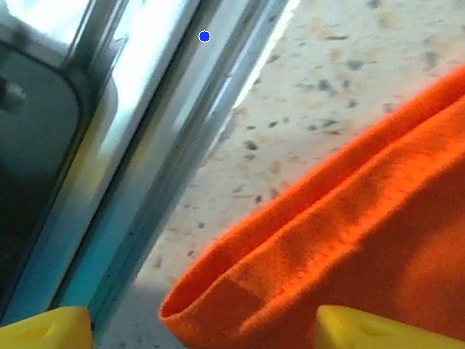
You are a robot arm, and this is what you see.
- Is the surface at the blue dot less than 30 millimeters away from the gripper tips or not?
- nope
